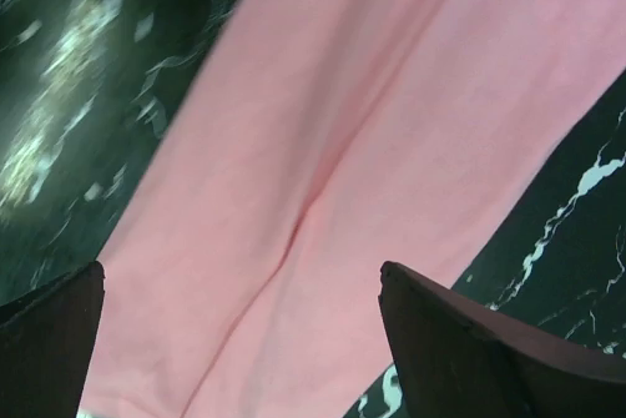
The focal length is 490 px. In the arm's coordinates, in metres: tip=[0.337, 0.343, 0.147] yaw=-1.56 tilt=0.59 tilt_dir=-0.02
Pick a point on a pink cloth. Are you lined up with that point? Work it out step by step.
Pink cloth: pixel (408, 55)
Going straight down, the gripper lands at: (236, 182)
Error right in the image ≈ 0.088 m
Error up in the image ≈ 0.066 m
Image right, in the arm's axes = (cos(yaw), sin(yaw)) = (cos(-1.56), sin(-1.56)) = (0.011, -1.000)
Image up, in the arm's axes = (-sin(yaw), cos(yaw)) = (1.000, 0.011)
Move = error right × image right + error up × image up = 0.088 × (0.011, -1.000) + 0.066 × (1.000, 0.011) = (0.067, -0.087) m
New position = tip + move = (0.337, 0.343) + (0.067, -0.087) = (0.404, 0.256) m
Distance to move = √(0.067² + (-0.087)²) = 0.110 m
Lined up (within 0.02 m)? 0.110 ≥ 0.02, so no
